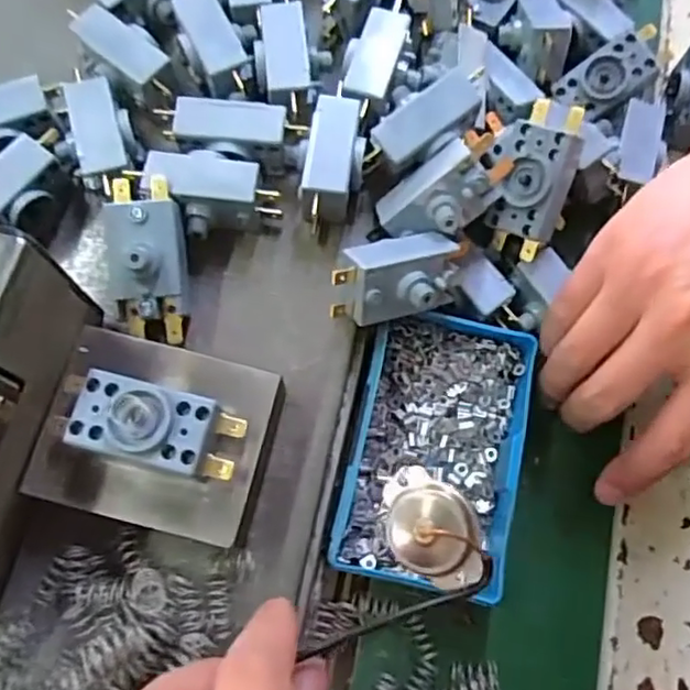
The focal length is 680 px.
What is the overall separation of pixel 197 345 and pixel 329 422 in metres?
0.066

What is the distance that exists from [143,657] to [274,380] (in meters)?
0.106

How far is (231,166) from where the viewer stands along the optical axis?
0.927 ft

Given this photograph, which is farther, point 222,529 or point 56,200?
point 56,200

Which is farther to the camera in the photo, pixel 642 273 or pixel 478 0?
pixel 478 0

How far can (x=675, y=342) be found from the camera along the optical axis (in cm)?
24.6

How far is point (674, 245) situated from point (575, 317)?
0.043m

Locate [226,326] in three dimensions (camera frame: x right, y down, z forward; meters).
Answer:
(-0.051, -0.008, 0.292)

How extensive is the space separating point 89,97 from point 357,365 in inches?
6.48

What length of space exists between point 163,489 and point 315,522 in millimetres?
64

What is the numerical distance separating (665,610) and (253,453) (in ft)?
0.618

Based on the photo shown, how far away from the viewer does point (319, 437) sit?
0.910 ft

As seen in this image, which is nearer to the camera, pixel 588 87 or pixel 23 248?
pixel 23 248

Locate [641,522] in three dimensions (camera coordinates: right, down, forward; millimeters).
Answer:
(131, 78, 299)

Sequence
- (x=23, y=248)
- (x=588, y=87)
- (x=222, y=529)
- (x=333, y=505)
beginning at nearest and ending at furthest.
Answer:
(x=23, y=248) < (x=222, y=529) < (x=333, y=505) < (x=588, y=87)

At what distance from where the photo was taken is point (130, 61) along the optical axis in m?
0.299

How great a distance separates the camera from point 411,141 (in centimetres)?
28.5

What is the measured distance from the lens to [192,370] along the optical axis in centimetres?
25.8

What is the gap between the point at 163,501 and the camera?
245 millimetres

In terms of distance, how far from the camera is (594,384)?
261 mm

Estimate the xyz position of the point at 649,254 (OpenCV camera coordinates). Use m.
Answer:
(0.112, -0.033, 0.248)

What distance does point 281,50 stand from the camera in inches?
11.81

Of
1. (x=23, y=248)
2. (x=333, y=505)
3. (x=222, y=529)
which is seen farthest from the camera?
(x=333, y=505)
